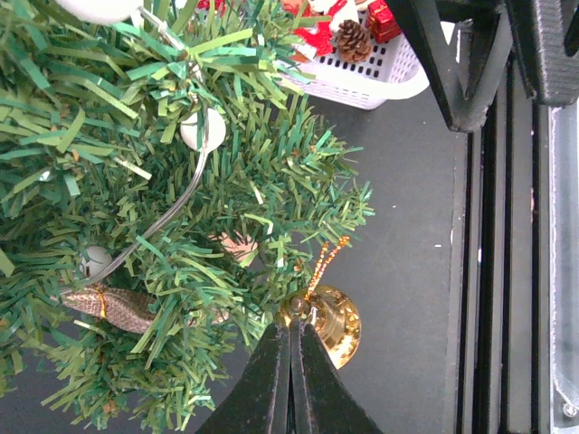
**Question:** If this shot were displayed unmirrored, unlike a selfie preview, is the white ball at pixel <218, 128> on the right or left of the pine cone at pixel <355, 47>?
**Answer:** Left

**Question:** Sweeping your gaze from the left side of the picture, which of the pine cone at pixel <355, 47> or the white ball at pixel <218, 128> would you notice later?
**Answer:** The pine cone

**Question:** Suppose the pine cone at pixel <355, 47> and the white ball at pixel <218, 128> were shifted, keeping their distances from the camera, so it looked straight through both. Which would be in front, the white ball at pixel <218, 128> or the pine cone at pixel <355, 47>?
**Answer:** The white ball

